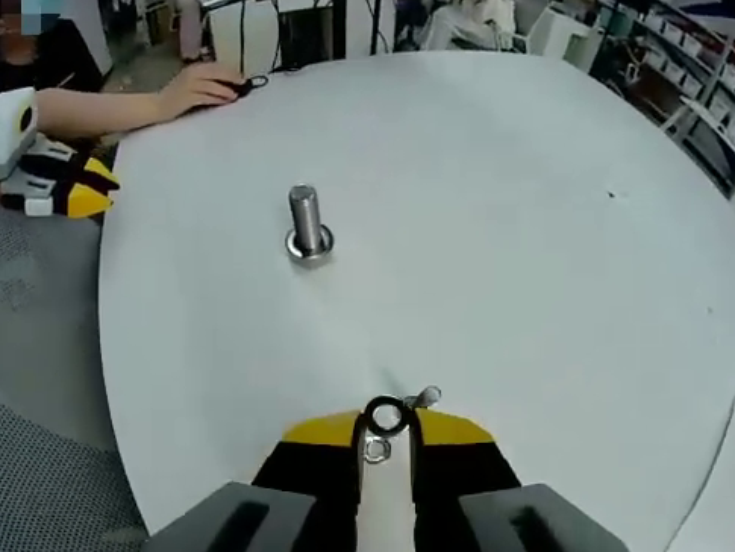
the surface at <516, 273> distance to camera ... 0.255 m
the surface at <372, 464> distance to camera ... 0.175 m
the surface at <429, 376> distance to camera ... 0.207 m
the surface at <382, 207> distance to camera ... 0.289 m
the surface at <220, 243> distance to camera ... 0.261 m
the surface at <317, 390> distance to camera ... 0.200 m
